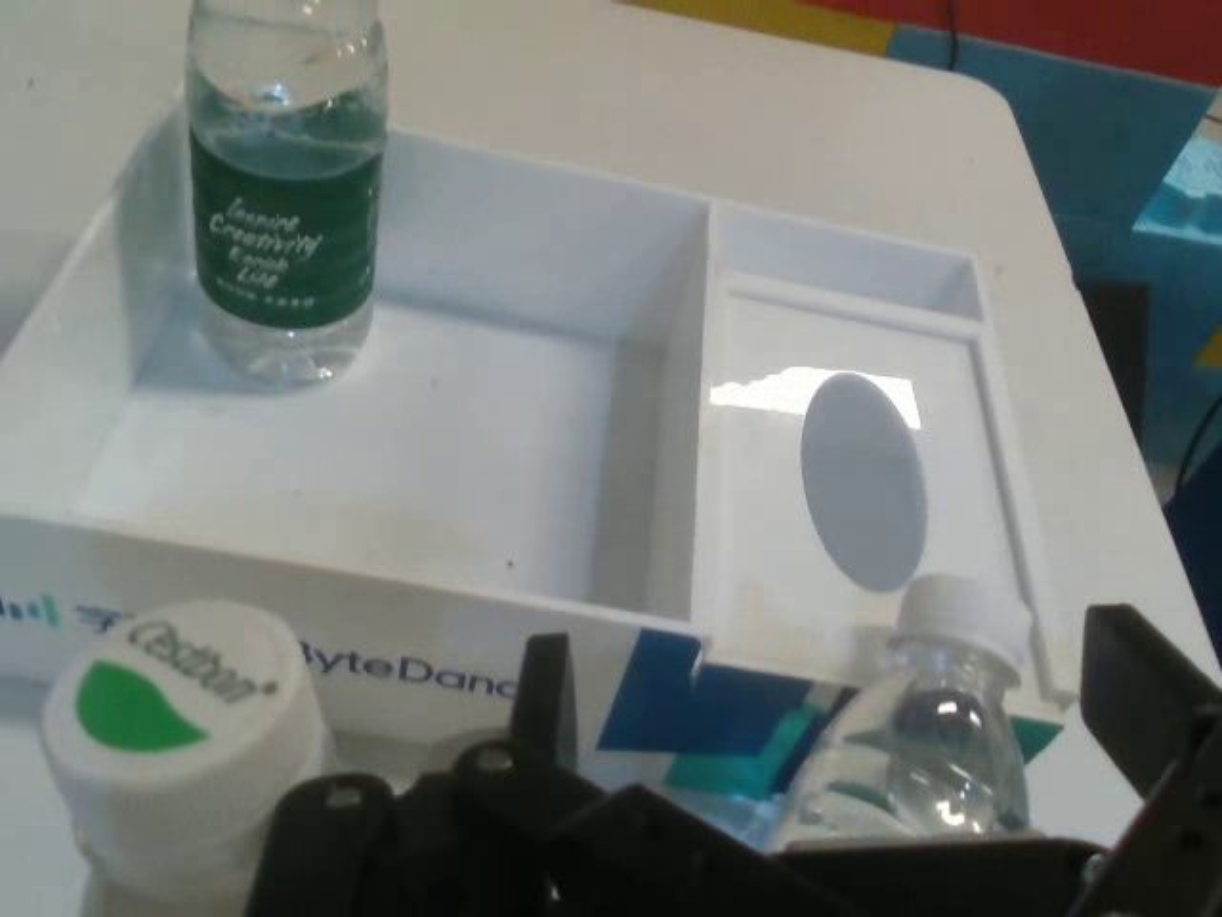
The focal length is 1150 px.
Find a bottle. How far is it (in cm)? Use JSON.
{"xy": [287, 75], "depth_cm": 33.7}
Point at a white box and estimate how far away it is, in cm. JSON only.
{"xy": [545, 453], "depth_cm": 43.2}
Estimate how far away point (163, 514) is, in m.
0.378
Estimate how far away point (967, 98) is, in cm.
69.4
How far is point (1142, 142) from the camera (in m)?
1.054
